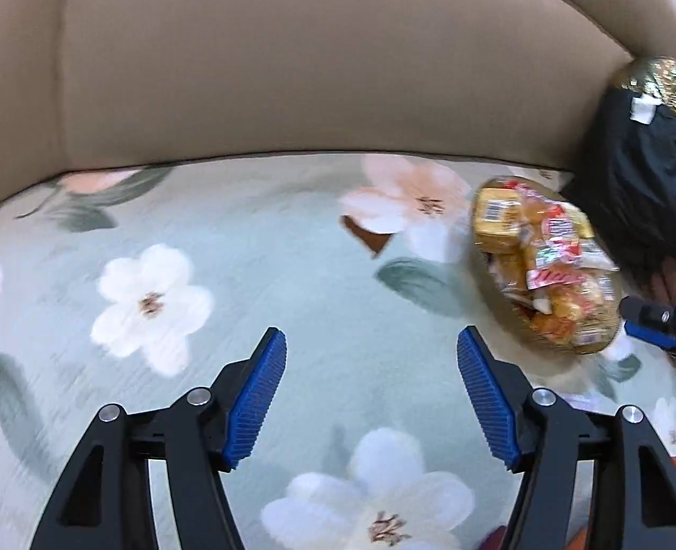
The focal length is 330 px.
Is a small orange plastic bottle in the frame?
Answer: Nope
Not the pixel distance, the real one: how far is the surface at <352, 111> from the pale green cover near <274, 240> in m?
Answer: Roughly 0.188 metres
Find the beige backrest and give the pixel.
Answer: <290, 60>
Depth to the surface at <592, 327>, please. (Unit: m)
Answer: Roughly 0.297 metres
